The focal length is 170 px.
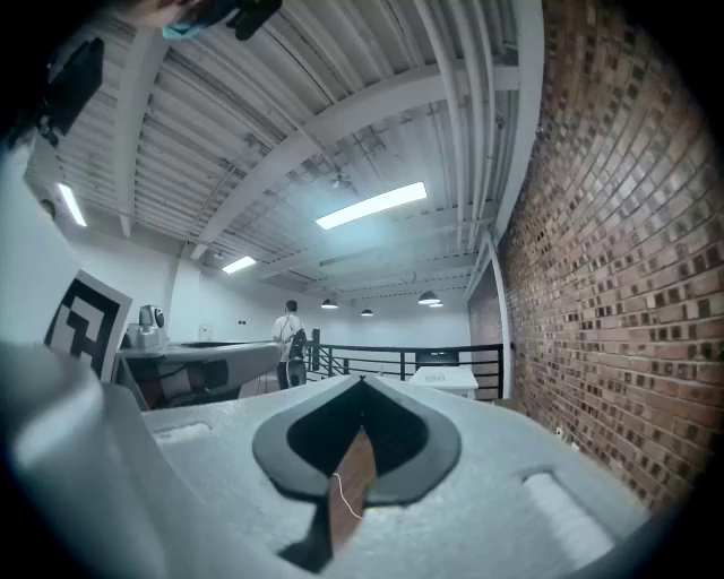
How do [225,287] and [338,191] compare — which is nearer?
[338,191]

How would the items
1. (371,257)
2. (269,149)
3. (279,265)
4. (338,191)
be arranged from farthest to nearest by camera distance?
1. (279,265)
2. (371,257)
3. (338,191)
4. (269,149)

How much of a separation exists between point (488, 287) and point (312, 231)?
12.064 feet

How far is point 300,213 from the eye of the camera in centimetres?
248.4

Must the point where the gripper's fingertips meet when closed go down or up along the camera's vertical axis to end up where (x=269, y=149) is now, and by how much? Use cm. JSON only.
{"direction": "up", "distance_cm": 155.4}

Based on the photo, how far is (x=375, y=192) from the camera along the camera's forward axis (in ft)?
7.03

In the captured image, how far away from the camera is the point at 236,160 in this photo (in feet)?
4.52

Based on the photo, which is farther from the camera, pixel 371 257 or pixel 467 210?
pixel 371 257

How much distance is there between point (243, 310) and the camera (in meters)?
4.13

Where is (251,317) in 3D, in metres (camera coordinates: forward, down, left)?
(4.314, 0.752, 3.218)

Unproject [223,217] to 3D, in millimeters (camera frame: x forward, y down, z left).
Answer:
(1913, -1045, 2016)

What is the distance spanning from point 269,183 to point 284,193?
2.011ft

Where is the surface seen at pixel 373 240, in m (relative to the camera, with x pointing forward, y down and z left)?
(2.874, -0.873, -0.156)

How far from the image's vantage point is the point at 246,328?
161.71 inches

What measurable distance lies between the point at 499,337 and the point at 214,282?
630.3 cm

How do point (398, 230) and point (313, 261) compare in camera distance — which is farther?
point (313, 261)

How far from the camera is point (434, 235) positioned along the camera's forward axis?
317.9cm

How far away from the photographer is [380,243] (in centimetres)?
283.4

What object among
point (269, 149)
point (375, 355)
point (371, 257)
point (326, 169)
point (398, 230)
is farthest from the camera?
point (375, 355)

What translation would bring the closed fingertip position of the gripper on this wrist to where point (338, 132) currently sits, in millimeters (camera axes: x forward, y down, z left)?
(985, -1346, 206)

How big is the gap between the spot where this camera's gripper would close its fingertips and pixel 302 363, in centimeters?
259.8

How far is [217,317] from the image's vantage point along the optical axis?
342.9 centimetres

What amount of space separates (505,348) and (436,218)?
2.08 m

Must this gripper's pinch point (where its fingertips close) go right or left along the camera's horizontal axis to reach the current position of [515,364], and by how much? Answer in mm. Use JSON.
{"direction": "right", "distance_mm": 1968}

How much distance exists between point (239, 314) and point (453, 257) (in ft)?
19.16

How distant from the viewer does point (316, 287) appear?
583.7cm

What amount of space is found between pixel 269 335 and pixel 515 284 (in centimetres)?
582.3
